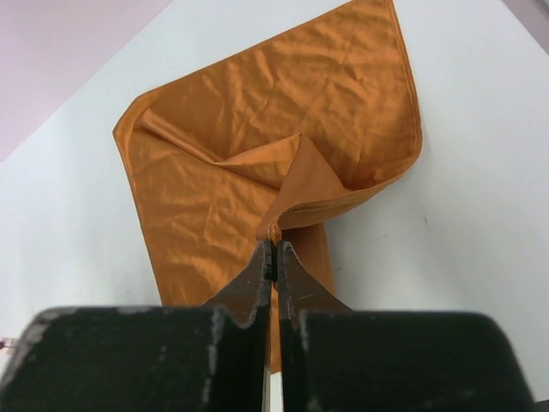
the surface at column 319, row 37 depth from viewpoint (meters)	0.445
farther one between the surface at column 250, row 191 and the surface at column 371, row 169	surface at column 250, row 191
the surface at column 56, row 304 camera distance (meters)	0.604
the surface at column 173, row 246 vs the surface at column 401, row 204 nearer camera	surface at column 401, row 204
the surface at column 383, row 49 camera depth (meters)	0.402
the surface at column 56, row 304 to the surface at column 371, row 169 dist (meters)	0.592
